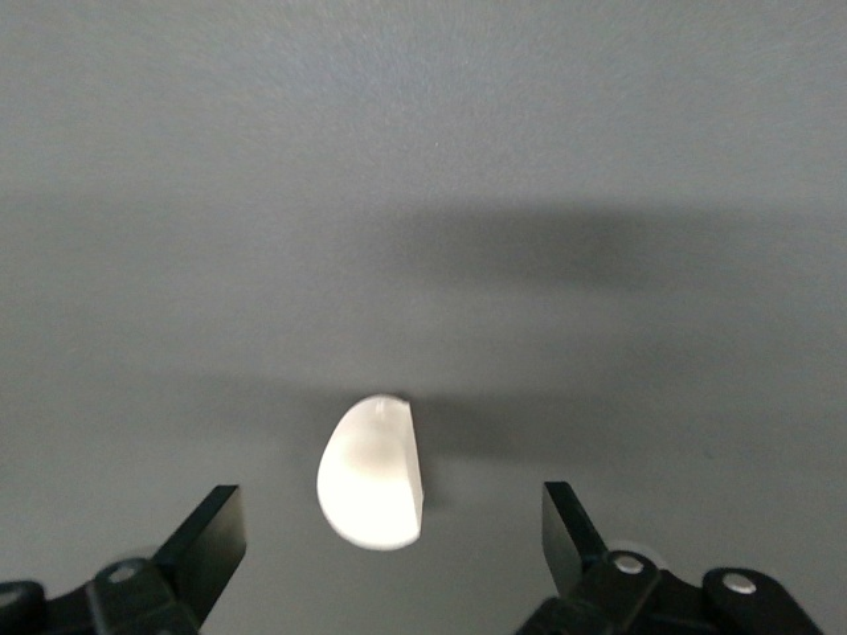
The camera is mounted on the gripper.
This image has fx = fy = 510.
### Is the bun more than 3.3 cm in width?
Yes.

### Along the viewing direction, how far away is the bun, in centimeters? Reply in plain English.
Its depth is about 22.5 cm.

### Can you estimate how long the bun is, in centimeters? Reply in plain English.
6.8 cm or so.

